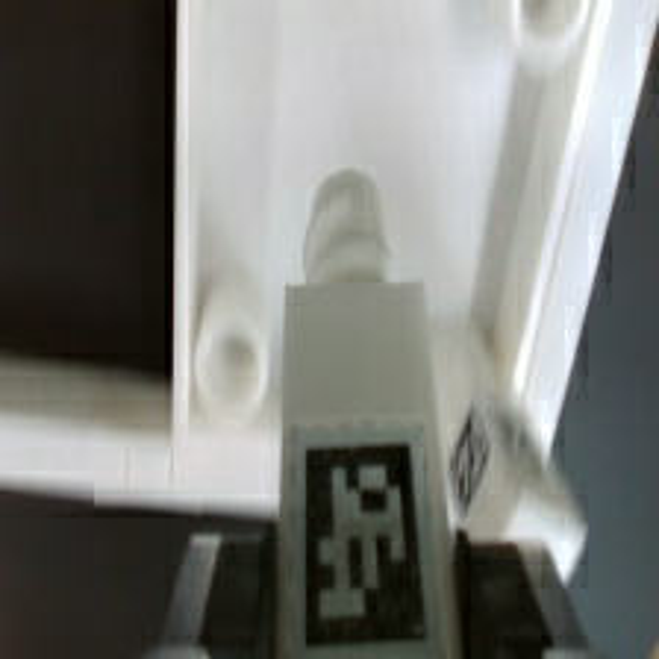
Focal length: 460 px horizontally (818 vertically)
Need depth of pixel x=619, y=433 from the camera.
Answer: 11.0 inches.
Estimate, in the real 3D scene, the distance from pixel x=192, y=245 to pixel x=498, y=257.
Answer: Roughly 5.8 inches in a straight line.
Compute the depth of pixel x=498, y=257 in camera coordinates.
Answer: Around 9.2 inches.
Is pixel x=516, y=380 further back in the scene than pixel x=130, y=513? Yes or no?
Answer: No.
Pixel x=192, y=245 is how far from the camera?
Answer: The depth is 8.0 inches.
